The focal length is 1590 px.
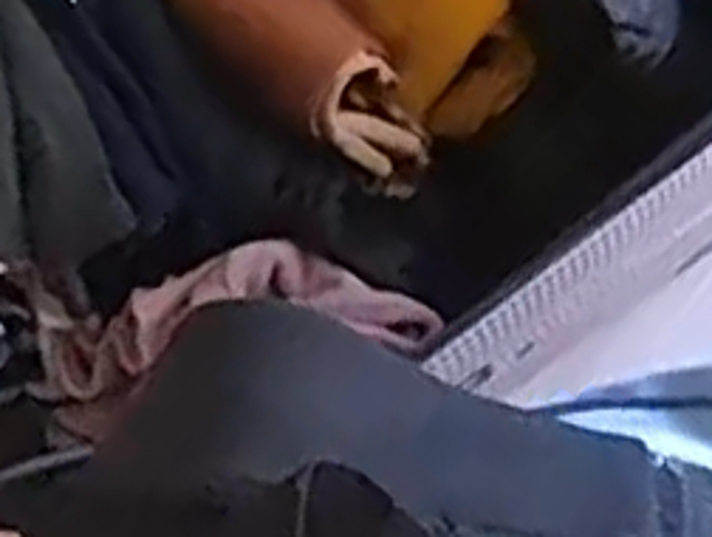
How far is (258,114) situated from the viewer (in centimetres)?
91.7

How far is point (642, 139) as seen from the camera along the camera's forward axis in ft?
3.15

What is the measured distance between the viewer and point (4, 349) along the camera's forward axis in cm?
93.8

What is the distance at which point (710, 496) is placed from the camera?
46.6 cm

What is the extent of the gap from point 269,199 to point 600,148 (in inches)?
8.47

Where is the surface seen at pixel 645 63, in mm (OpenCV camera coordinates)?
(158, -112, 866)

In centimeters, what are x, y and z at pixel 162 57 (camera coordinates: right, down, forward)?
(-11.3, -12.3, 92.1)

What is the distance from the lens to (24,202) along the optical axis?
89.8 centimetres

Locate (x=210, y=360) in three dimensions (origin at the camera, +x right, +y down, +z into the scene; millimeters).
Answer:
(-40, 25, 434)

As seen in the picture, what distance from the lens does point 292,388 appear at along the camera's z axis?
436mm

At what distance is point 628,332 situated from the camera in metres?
1.11

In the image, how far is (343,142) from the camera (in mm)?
897

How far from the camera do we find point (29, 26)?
0.90m
